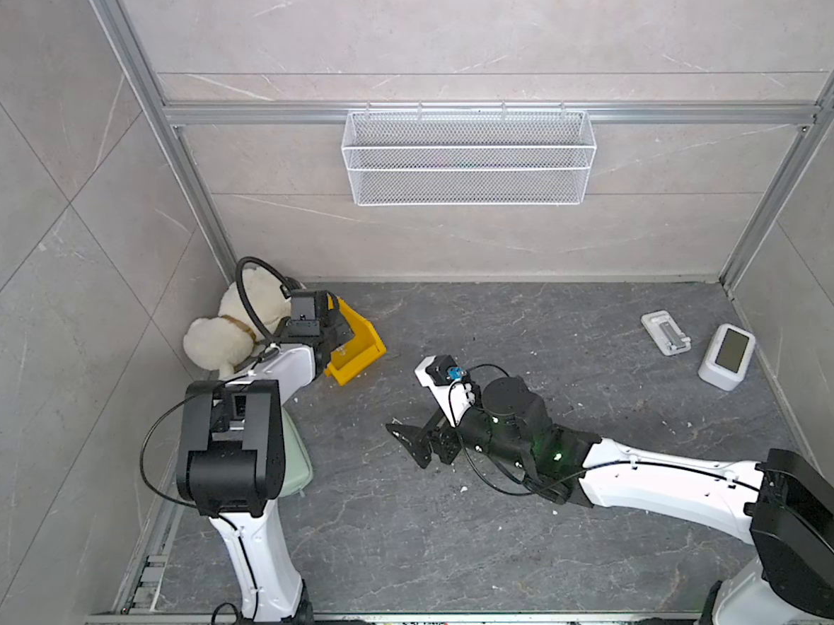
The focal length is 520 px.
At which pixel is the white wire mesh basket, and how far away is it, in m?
(397, 163), 0.905 m
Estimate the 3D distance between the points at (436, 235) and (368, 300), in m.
0.221
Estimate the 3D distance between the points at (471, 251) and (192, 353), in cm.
63.0
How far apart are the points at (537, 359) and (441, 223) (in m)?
0.370
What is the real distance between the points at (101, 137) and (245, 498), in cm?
65.0
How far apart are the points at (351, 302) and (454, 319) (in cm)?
24.3
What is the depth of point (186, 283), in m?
1.043
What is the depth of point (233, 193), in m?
1.088
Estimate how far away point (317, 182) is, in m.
1.065
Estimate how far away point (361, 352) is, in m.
1.051
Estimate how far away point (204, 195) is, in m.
1.067
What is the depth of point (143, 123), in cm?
91.4
